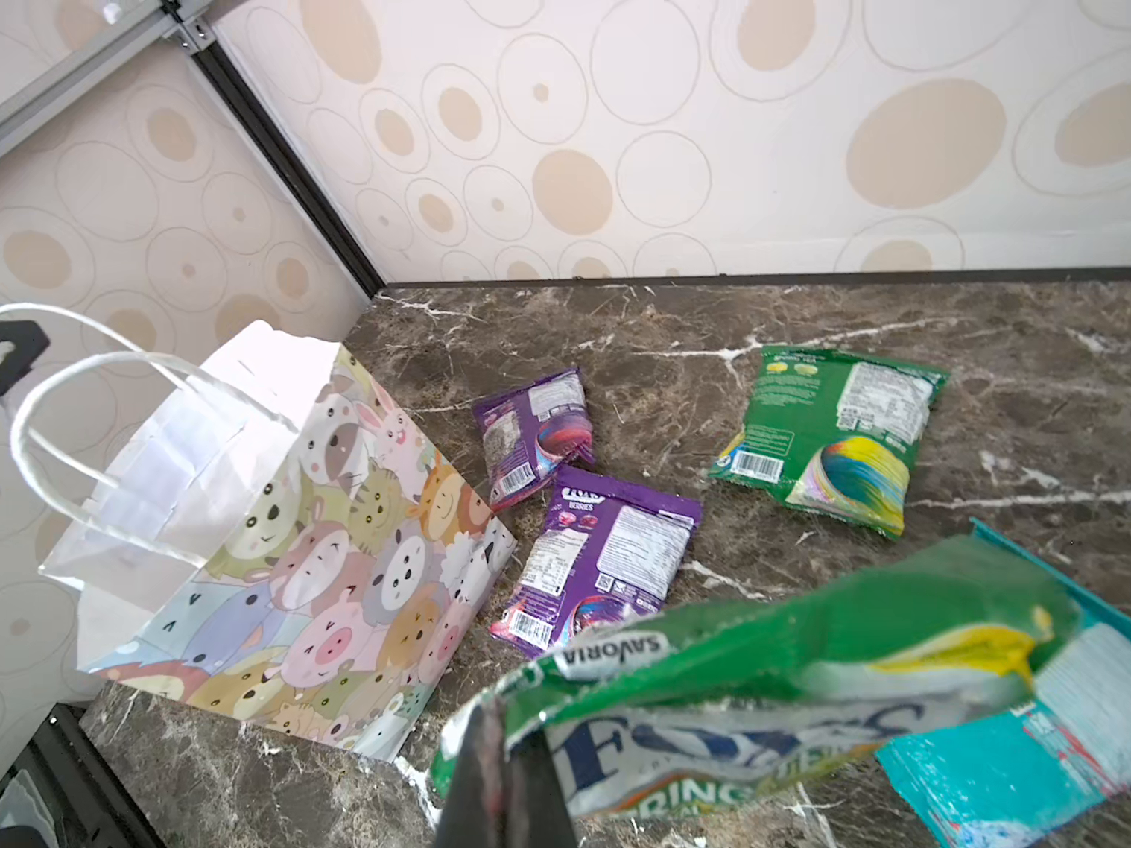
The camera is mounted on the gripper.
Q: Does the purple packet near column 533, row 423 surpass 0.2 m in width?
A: No.
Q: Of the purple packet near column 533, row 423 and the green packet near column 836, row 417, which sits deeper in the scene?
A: The purple packet.
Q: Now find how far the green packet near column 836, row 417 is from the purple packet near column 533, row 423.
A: 0.258 m.
